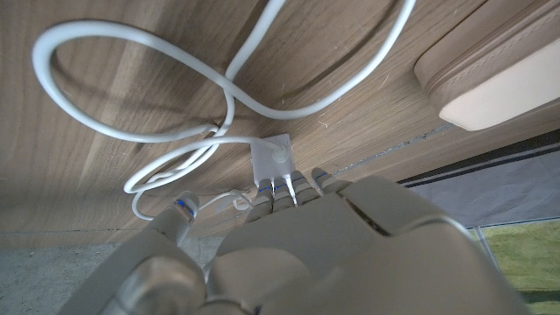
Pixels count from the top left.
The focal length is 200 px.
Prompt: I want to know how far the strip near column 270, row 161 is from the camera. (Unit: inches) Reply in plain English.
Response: The distance from the camera to the strip near column 270, row 161 comes out to 5.9 inches.

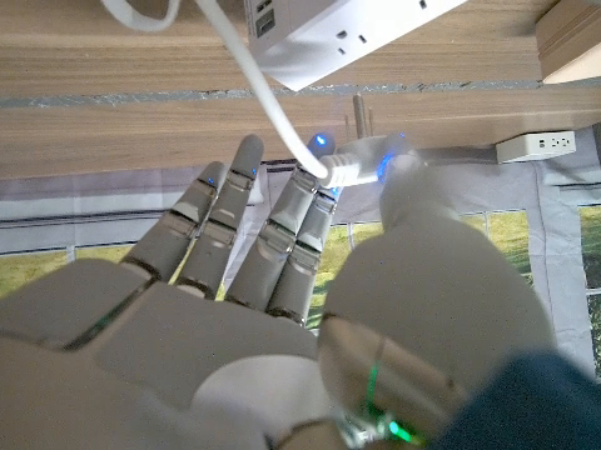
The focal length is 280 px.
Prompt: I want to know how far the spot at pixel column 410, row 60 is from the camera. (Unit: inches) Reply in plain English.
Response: The distance from the camera to the spot at pixel column 410, row 60 comes out to 11.5 inches.

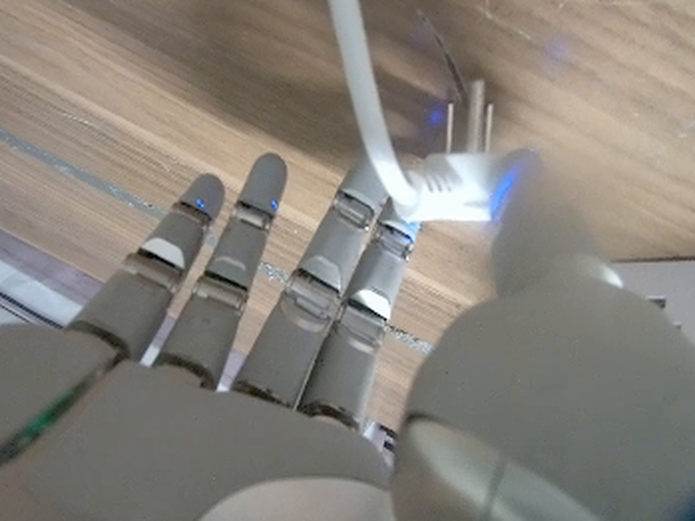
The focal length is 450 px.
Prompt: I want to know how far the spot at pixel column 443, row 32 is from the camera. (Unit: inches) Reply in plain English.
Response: The distance from the camera to the spot at pixel column 443, row 32 comes out to 5.8 inches.

